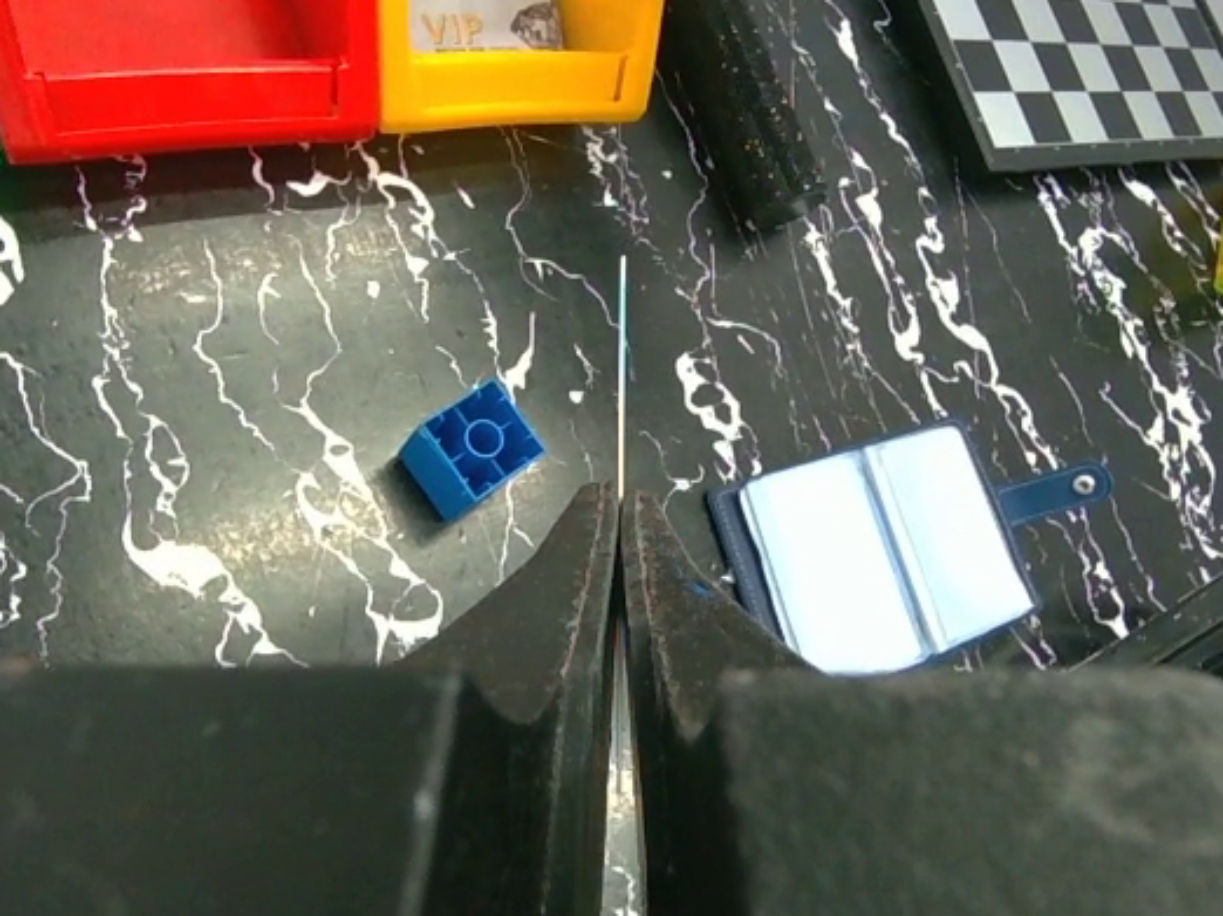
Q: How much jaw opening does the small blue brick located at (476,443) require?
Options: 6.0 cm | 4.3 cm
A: 4.3 cm
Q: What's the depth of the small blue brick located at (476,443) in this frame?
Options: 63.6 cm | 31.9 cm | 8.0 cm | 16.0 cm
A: 31.9 cm
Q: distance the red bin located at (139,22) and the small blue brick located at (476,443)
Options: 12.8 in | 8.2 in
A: 8.2 in
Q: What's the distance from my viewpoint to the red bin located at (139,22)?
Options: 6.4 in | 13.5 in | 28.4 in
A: 13.5 in
